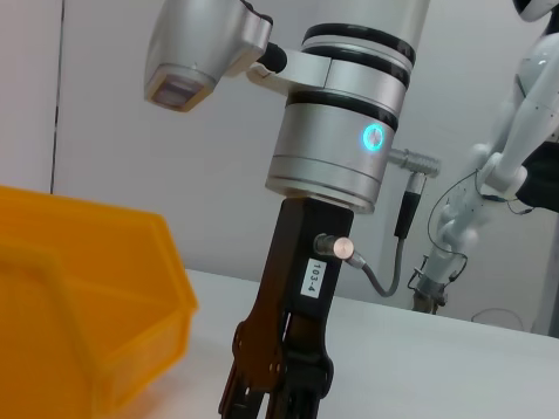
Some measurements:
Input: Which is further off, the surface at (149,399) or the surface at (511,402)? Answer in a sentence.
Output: I'd go with the surface at (511,402).
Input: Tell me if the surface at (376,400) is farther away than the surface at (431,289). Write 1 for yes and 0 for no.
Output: 0
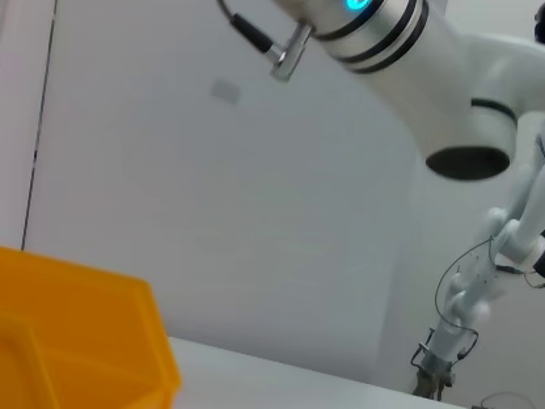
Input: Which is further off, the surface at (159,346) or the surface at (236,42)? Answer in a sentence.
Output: I'd go with the surface at (236,42).
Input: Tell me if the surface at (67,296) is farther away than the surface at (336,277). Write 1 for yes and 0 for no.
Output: 0
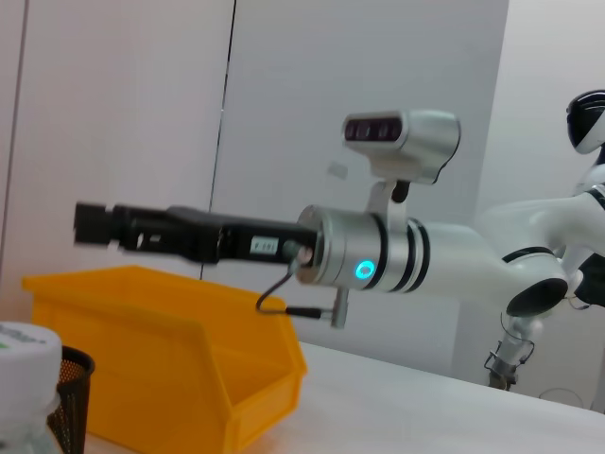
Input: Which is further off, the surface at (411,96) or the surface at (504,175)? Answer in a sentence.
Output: I'd go with the surface at (504,175).
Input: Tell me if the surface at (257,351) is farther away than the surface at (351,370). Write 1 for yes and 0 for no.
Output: 0
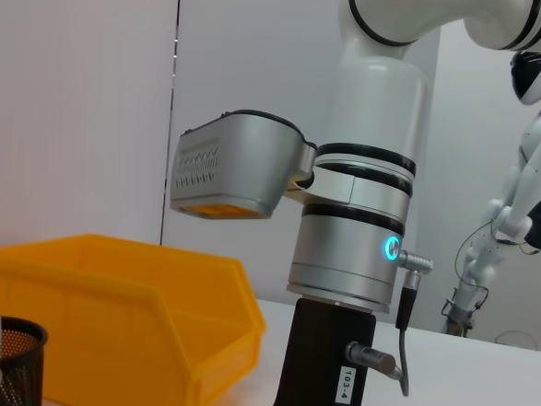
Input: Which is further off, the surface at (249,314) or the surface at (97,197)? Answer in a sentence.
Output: I'd go with the surface at (97,197).
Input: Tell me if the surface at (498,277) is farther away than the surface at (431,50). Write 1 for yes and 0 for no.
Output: 1
